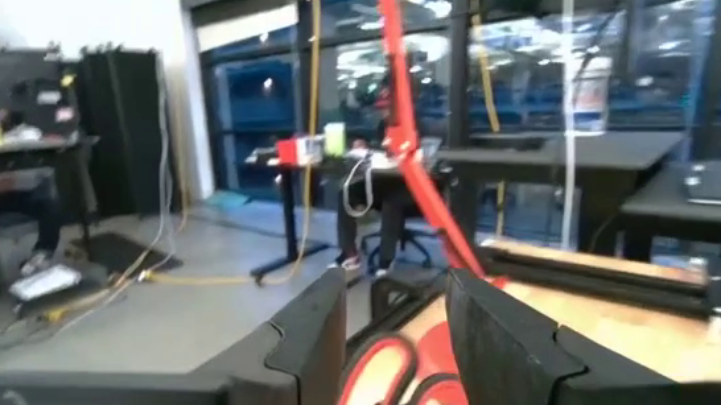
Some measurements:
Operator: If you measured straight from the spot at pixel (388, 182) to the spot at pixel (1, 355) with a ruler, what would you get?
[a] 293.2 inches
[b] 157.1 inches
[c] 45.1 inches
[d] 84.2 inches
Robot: [d] 84.2 inches
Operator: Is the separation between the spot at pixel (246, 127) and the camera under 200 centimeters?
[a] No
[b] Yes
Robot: [a] No
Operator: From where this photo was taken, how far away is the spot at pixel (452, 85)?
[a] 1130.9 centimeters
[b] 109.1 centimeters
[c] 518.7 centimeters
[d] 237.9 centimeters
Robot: [b] 109.1 centimeters
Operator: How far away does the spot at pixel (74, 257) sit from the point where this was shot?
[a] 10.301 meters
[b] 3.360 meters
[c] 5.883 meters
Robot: [b] 3.360 meters
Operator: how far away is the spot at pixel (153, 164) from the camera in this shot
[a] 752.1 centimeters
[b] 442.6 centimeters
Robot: [b] 442.6 centimeters
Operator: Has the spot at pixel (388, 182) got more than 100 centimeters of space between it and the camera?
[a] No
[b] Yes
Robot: [b] Yes
